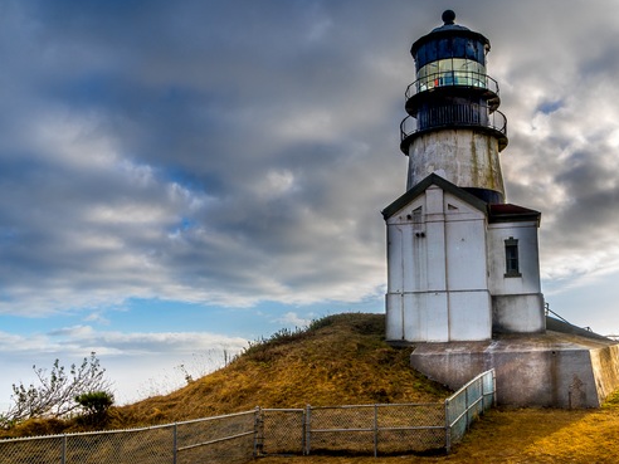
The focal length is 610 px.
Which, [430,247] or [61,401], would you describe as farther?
[430,247]

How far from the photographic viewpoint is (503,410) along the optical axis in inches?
746

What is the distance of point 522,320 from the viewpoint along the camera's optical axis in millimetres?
24333

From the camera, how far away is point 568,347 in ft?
65.6

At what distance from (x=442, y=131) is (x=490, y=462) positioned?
17.0 meters

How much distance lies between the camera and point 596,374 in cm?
1954

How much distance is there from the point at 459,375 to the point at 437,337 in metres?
2.46

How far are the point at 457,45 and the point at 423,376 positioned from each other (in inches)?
593

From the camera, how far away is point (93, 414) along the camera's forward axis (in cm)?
1870

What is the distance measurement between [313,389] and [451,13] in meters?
18.9

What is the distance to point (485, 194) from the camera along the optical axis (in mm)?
27028

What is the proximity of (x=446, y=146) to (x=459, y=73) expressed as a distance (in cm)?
338

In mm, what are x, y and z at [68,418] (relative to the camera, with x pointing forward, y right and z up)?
(18393, -7351, -5682)

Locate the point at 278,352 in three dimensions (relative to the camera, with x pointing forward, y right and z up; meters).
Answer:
(23.49, -1.19, -4.65)

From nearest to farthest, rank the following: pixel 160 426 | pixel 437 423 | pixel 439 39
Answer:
pixel 160 426 → pixel 437 423 → pixel 439 39

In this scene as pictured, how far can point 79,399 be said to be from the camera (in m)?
18.6

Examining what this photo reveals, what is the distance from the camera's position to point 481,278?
22904mm

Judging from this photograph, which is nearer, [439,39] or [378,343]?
[378,343]

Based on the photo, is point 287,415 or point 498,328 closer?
point 287,415

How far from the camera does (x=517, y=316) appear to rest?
2442 centimetres

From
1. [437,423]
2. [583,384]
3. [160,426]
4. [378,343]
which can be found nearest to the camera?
[160,426]

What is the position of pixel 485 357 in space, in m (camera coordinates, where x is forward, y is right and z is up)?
(20.40, 5.78, -4.15)

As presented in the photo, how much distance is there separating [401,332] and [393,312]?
0.84 meters
